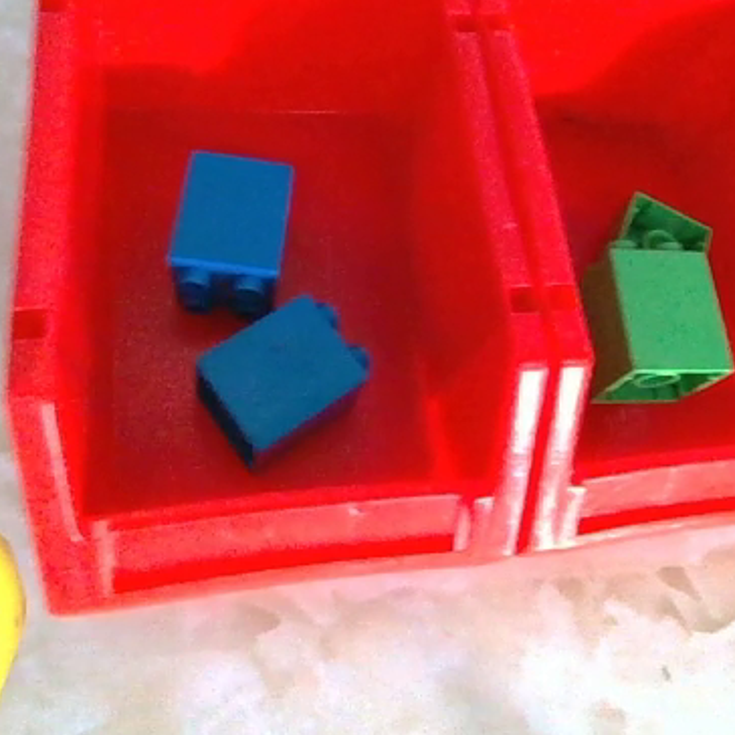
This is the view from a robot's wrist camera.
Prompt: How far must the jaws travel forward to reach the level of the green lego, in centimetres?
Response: The green lego: 13.4 centimetres.

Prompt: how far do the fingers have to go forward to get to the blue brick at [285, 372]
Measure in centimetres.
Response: Approximately 12.1 centimetres.

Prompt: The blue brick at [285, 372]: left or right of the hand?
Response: Left, I think.

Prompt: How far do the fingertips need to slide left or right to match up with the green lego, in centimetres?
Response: Looks like 6.9 centimetres to the right.

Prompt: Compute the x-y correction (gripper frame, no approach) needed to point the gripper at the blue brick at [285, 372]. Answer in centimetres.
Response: You'd move 3.6 centimetres to the left and 4.7 centimetres down.

